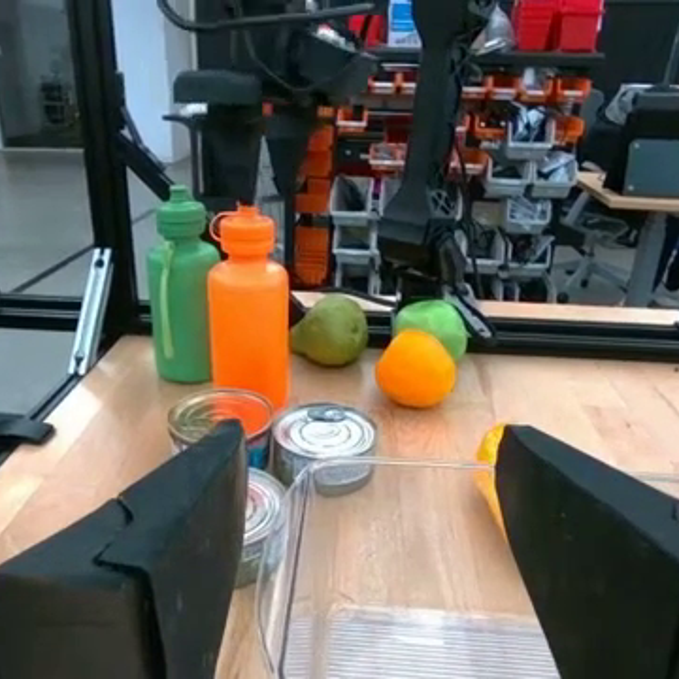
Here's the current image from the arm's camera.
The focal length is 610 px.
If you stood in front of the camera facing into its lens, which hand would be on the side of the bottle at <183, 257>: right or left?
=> right
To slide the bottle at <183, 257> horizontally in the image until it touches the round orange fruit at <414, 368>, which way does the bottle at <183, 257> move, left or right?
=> right
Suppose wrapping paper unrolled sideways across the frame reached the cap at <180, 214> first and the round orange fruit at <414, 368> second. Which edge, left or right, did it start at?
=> left
